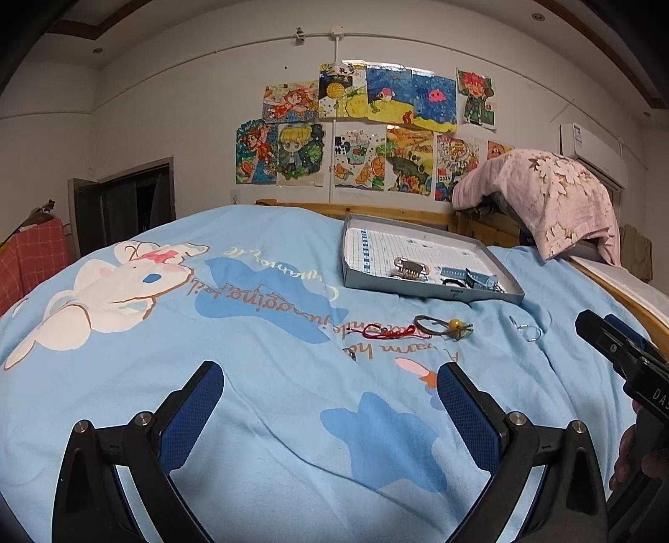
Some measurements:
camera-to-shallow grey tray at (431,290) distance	381 millimeters
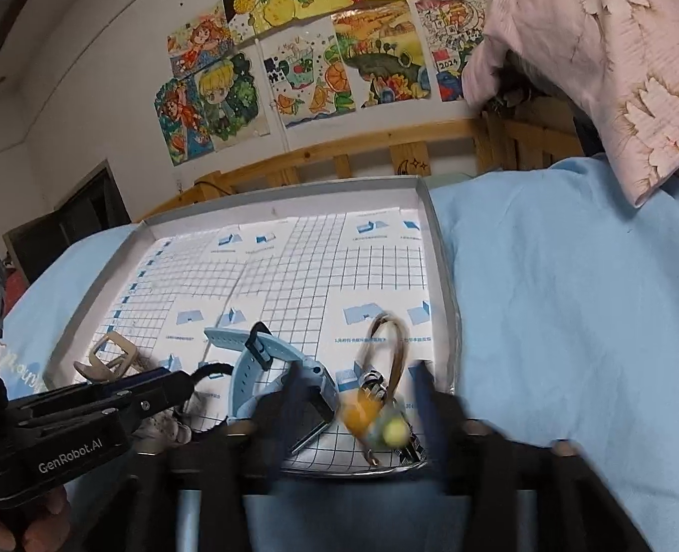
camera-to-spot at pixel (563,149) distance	423 millimeters
